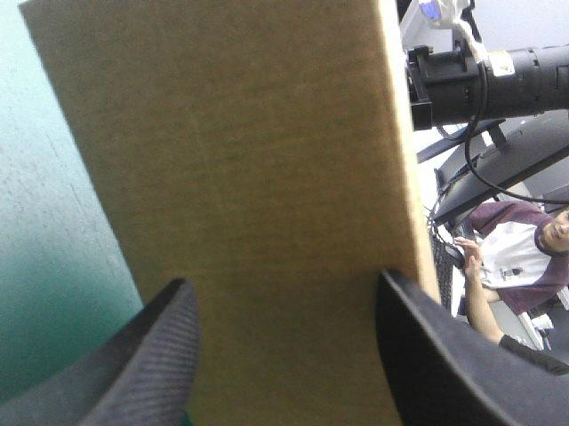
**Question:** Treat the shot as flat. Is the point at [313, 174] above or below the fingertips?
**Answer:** The point at [313, 174] appears above the fingertips in the shot.

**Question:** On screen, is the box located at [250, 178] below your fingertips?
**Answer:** No.

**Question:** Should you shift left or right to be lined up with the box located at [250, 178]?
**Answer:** I'm going with left.

